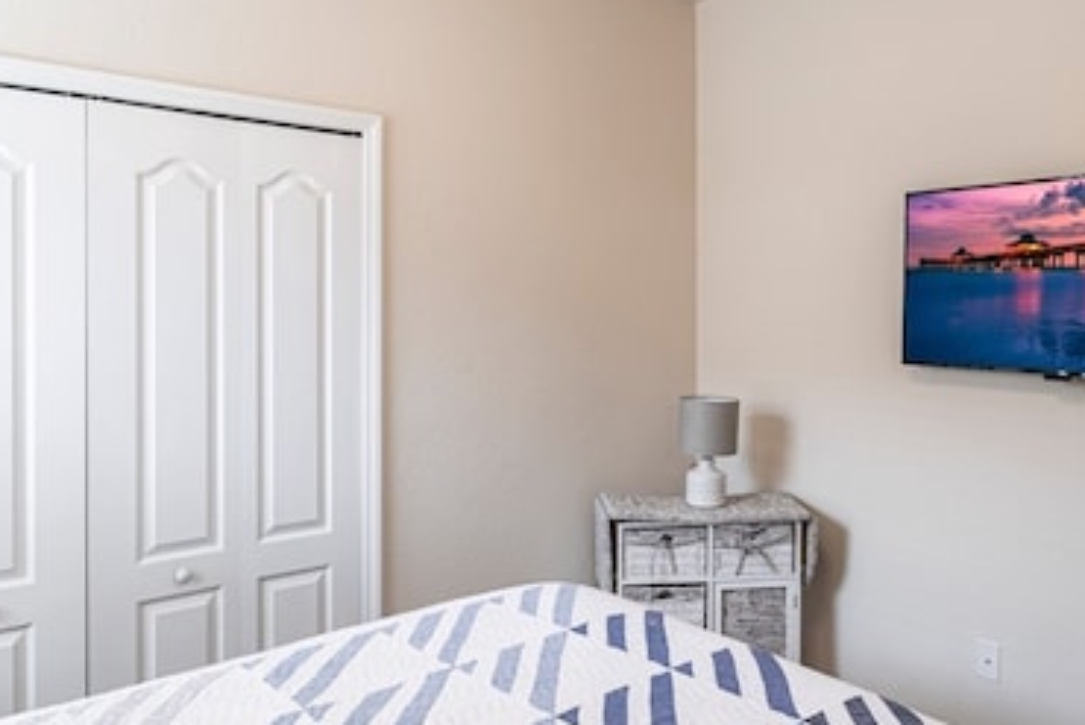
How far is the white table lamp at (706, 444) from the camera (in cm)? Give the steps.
Edge pixels: (709, 395), (709, 509)
Actual size ~ 39.4 cm
Size in pixels = 509 - 395 = 114 px
Focal length ~ 860 px
Distance = focal length * actual size / size in pixels = 860 * 39.4 / 114 = 297.2 cm
